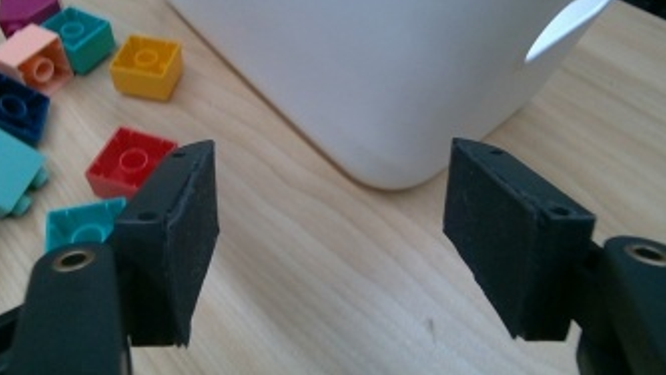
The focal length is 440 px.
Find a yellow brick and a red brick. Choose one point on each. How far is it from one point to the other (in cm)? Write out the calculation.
Yellow brick: at (146, 64), depth ≈ 25.4 cm
Red brick: at (132, 162), depth ≈ 20.9 cm
Gap across the image ≈ 5.6 cm
Depth gap = 25.4 − 20.9 = 4.5 cm
Distance = √(gap across the image² + depth gap²) = √(5.6² + 4.5²) = 7.2 cm
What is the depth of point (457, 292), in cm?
20.2
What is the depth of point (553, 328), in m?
0.07
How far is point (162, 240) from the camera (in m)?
0.07
